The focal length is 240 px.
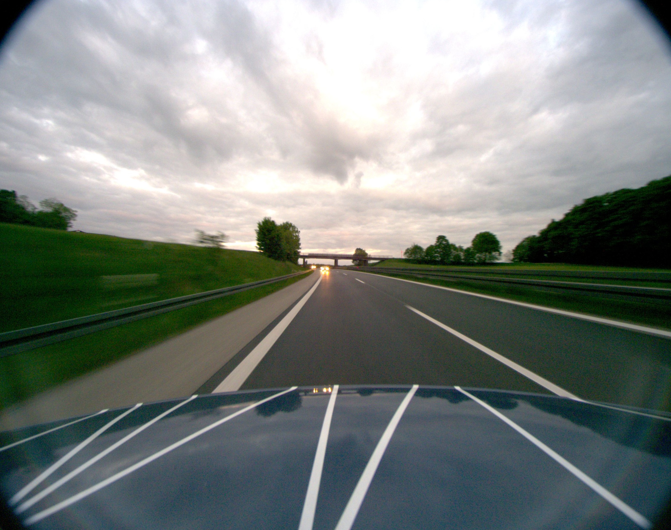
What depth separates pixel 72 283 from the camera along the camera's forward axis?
7.18 m

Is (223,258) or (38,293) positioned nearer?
(38,293)

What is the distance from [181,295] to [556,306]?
14.6 meters

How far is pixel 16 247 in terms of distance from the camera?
22.8ft

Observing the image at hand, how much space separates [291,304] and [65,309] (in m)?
6.53

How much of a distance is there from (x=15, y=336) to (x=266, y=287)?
9.85 metres

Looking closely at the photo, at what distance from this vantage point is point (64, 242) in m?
9.88

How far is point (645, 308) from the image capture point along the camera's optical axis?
549 centimetres

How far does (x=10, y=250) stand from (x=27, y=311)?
3728mm

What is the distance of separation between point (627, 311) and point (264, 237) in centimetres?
4407

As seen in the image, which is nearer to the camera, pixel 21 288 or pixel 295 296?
pixel 21 288

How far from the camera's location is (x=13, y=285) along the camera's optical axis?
20.3 ft

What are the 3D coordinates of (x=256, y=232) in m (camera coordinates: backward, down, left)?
(-45.28, -6.85, 15.45)

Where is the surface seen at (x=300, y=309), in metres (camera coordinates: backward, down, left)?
(-9.01, 1.60, 1.38)

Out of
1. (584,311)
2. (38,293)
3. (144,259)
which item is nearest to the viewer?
(38,293)

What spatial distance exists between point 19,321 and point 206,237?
12804 mm

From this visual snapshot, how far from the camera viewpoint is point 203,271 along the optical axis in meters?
14.7

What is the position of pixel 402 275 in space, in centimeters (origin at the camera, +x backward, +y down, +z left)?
(-2915, 95, -815)

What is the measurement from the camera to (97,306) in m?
6.98

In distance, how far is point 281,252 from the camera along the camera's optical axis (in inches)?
1759

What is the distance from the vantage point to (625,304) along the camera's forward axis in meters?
5.88

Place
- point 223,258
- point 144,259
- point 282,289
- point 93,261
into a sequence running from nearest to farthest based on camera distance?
point 93,261 → point 144,259 → point 282,289 → point 223,258

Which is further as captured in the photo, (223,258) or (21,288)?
(223,258)
